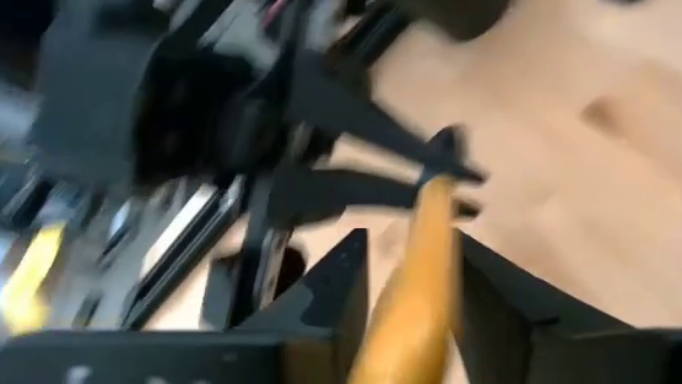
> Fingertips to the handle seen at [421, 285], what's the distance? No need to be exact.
around 1 inch
